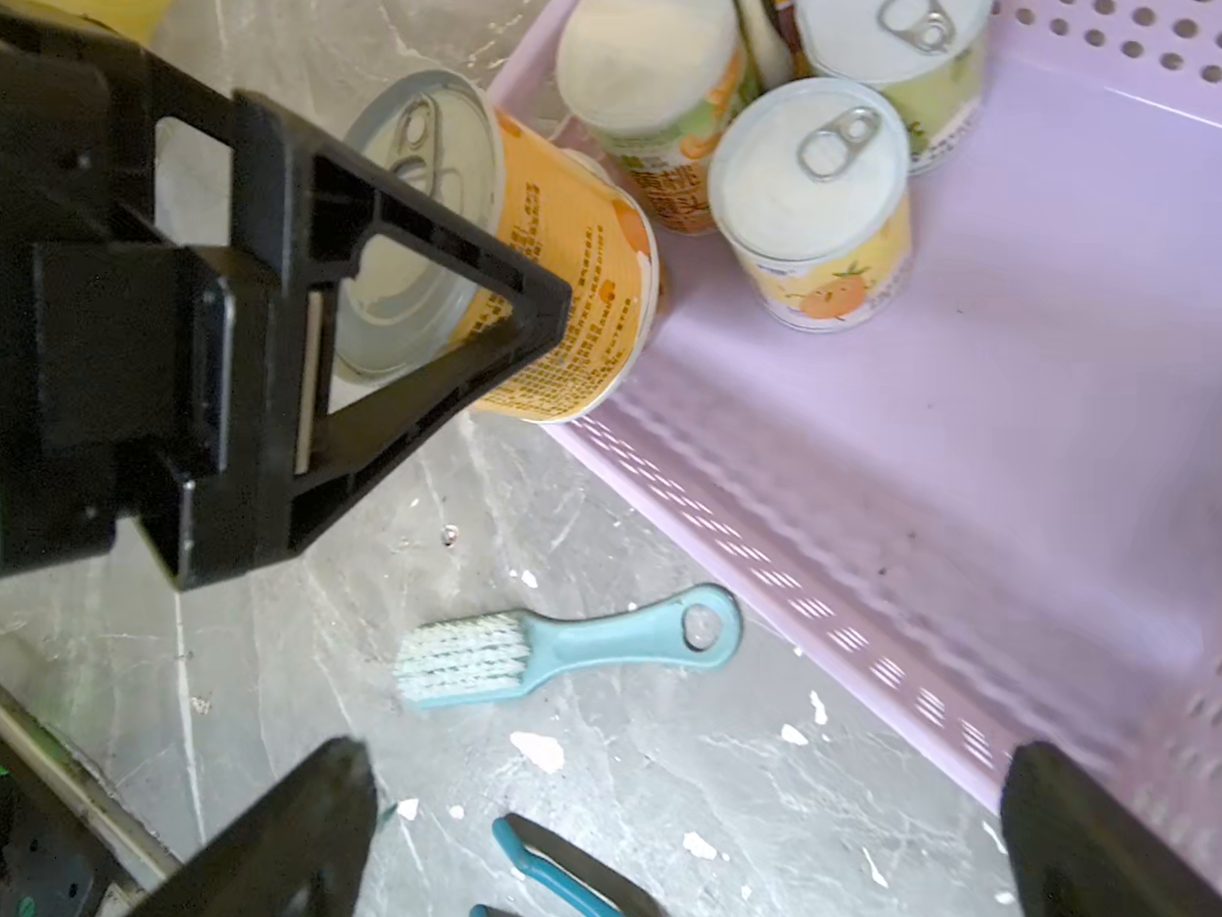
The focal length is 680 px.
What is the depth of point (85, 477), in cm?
9.4
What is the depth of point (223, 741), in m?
0.348
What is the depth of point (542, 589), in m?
0.314
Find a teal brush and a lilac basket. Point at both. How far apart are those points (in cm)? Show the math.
Teal brush: pixel (470, 660), depth ≈ 29.8 cm
Lilac basket: pixel (1127, 505), depth ≈ 24.6 cm
Gap in the image plane ≈ 26.3 cm
Depth gap = 29.8 − 24.6 = 5.2 cm
Total distance = √(gap in the image plane² + depth gap²) = √(26.3² + 5.2²) = 26.8 cm
